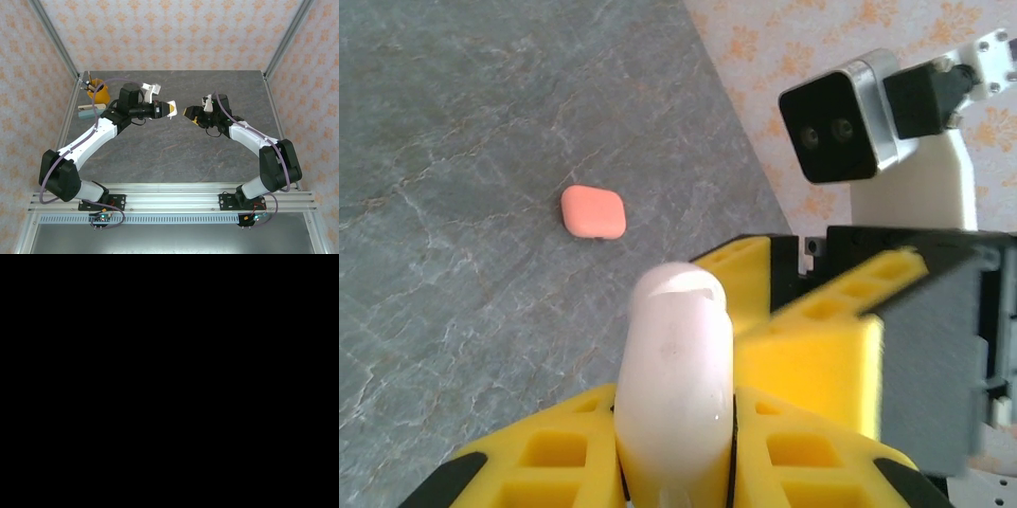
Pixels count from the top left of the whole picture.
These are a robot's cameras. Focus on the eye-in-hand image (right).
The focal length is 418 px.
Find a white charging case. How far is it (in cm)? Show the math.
Position in the image: (676, 382)
Endpoints: (616, 384), (733, 384)
Apparent span = 733 − 616 = 117 px
Actual span ≈ 2.0 cm
Depth = focal length × actual span ÷ apparent span = 418 × 2.0 ÷ 117 = 7.1 cm
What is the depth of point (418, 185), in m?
0.27
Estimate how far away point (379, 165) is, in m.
0.26
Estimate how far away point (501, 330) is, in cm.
28.4
